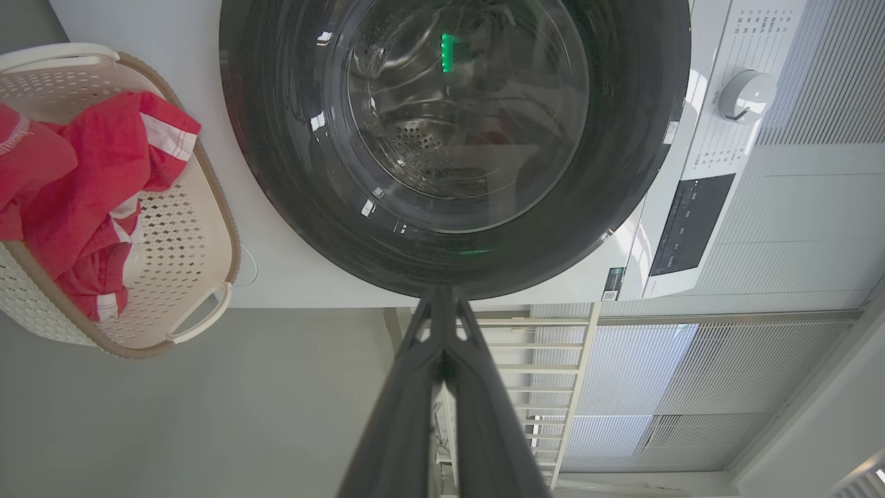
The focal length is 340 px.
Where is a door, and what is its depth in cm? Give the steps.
Pixel: (276, 173)
Endpoints: (241, 149), (665, 149)
Span in the image = 665 − 241 = 424 px
Physical span ≈ 47.7 cm
Depth = focal length × physical span / span in the image = 340 × 47.7 / 424 = 38.3 cm
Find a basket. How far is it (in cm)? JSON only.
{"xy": [201, 229], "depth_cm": 47.7}
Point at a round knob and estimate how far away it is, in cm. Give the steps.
Pixel: (742, 96)
Endpoints: (740, 122), (753, 70)
Span in the image = √((753 − 740)² + (122 − 70)²) = 54 px
Physical span ≈ 5.6 cm
Depth = focal length × physical span / span in the image = 340 × 5.6 / 54 = 35.3 cm
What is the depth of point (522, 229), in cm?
45.2
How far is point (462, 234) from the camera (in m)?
0.47
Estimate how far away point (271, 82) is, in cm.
35.2
